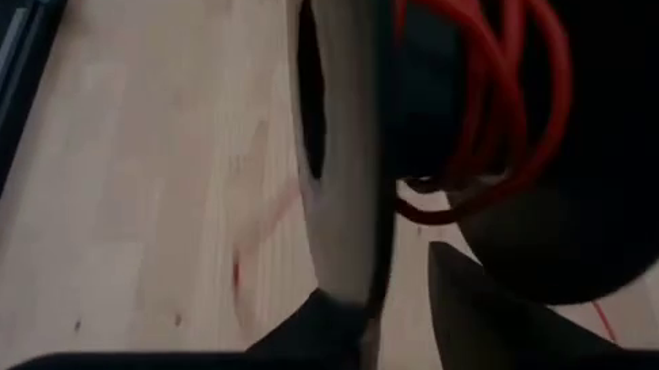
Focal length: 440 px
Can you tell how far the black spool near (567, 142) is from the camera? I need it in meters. about 0.059 meters
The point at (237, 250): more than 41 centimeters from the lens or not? no
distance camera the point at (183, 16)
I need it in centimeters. about 42.3 centimeters
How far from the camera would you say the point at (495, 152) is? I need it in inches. about 2.4 inches
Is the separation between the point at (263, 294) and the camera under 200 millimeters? no
